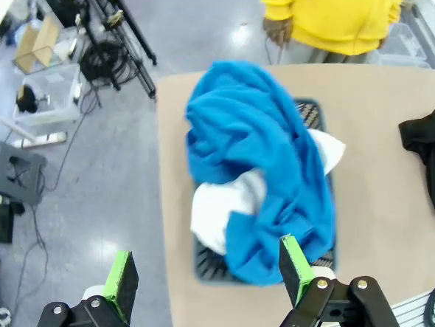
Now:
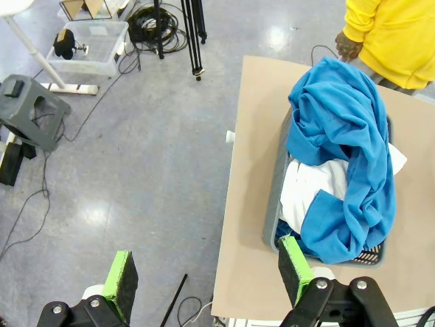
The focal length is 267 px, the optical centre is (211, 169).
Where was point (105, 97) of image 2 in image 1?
[74, 140]
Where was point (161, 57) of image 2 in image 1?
[118, 89]
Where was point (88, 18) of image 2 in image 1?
[42, 68]
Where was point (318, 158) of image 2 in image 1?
[227, 174]
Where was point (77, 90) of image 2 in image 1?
[47, 140]
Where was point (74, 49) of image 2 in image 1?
[36, 101]
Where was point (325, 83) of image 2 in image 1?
[208, 94]
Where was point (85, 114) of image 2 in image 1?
[59, 161]
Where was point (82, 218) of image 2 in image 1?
[78, 260]
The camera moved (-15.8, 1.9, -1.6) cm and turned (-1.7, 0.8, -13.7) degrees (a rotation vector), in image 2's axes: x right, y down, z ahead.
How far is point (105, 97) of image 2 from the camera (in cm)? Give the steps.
Match in image 1: (74, 140)
Lens distortion: too large to triangulate
Estimated depth ≈ 154.8 cm
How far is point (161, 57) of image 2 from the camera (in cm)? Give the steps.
Match in image 1: (118, 89)
Lens distortion: too large to triangulate
Estimated depth ≈ 159.3 cm
